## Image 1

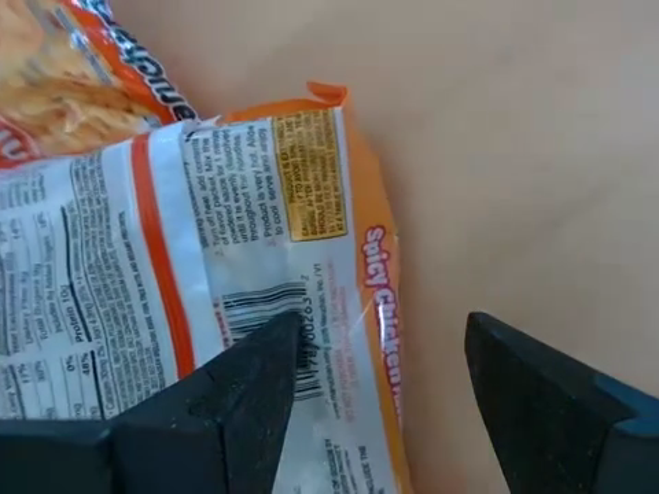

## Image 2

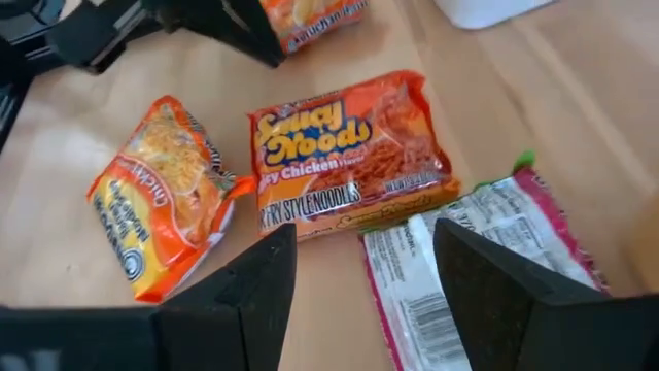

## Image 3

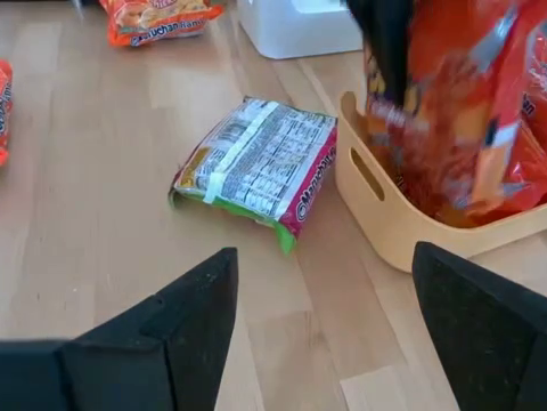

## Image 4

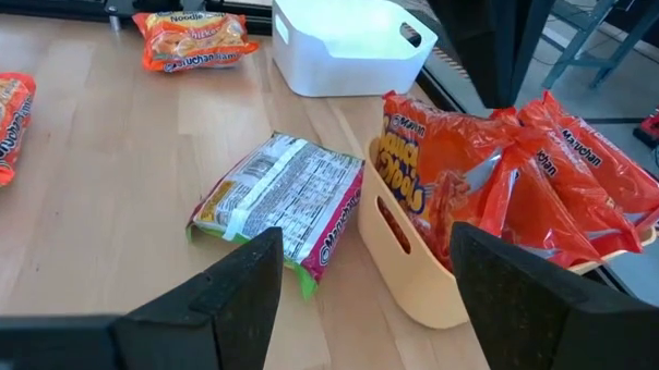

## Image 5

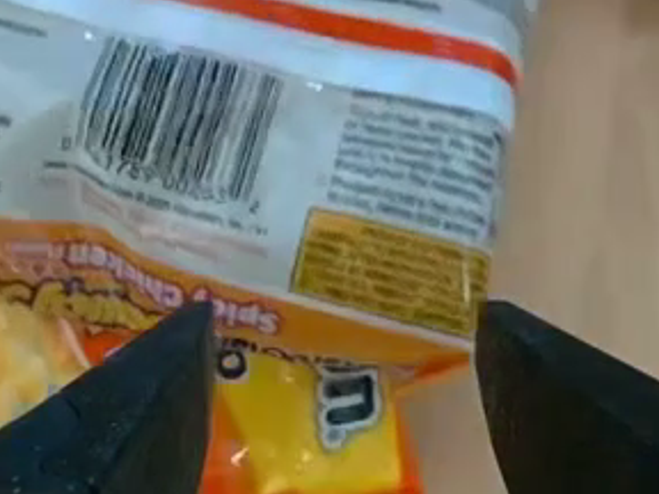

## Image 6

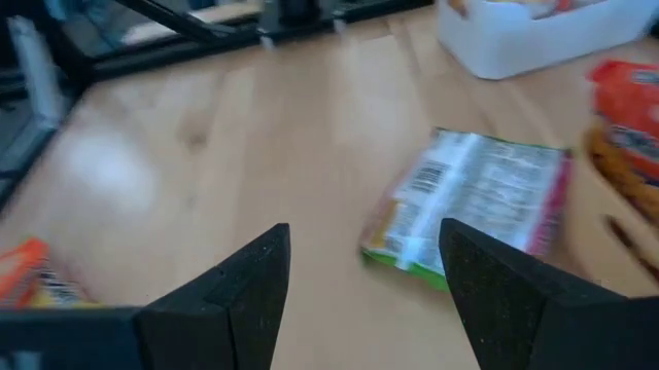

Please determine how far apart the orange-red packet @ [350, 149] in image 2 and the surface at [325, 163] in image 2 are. roughly 1.8 cm
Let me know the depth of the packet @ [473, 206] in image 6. 21.6 cm or so.
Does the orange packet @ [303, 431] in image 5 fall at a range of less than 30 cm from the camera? Yes
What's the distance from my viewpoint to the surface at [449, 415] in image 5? Around 18.7 cm.
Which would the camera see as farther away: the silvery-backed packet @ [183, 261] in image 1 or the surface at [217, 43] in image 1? The surface at [217, 43] in image 1, it's more distant.
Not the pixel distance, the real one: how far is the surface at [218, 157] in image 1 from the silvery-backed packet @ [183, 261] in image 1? My estimate is 2.8 cm.
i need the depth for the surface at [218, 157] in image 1 It's roughly 10.8 cm from the lens.
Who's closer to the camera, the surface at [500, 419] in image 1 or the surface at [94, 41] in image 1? It's the surface at [500, 419] in image 1.
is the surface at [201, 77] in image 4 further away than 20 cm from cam Yes
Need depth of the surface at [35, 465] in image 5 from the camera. Around 6.0 cm.
